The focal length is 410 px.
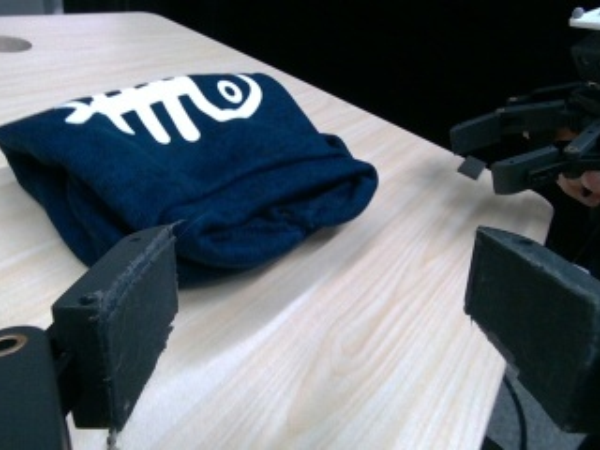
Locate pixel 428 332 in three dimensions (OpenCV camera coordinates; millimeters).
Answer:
(71, 60, 229)

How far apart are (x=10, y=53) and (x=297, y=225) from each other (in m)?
0.362

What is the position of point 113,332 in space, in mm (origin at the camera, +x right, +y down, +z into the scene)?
(-31, 18, 65)

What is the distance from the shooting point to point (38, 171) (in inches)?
8.96

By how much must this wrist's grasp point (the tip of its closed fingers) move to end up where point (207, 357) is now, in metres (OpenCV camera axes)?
(-0.049, 0.053, 0.071)

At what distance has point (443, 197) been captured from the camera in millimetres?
355

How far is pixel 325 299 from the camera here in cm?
23.0

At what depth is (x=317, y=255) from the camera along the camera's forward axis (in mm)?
257

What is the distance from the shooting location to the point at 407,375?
0.668 ft

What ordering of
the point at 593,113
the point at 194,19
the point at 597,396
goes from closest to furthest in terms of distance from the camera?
the point at 597,396, the point at 593,113, the point at 194,19

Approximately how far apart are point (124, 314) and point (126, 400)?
1.6 cm

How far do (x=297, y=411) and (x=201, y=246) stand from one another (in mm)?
85

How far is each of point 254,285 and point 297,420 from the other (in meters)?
0.076

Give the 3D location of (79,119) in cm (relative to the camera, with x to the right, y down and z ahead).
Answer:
(-11.9, -5.7, 21.6)

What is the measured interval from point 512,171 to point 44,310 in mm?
282

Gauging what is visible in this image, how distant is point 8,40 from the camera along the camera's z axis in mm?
414

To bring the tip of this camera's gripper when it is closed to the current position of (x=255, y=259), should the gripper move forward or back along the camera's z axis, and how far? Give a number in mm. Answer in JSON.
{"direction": "forward", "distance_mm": 91}

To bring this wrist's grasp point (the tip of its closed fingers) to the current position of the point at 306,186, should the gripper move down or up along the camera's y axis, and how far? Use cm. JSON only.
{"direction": "up", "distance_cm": 3.1}

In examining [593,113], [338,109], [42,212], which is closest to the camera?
[42,212]

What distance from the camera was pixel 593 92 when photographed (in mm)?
296

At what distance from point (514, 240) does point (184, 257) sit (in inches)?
6.16

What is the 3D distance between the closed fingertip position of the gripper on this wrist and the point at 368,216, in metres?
0.197

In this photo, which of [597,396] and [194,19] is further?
[194,19]

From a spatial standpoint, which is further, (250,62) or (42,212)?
(250,62)

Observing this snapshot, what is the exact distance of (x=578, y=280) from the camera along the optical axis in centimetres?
7.3

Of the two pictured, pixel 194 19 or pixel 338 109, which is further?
pixel 194 19

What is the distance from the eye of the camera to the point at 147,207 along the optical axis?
0.185m
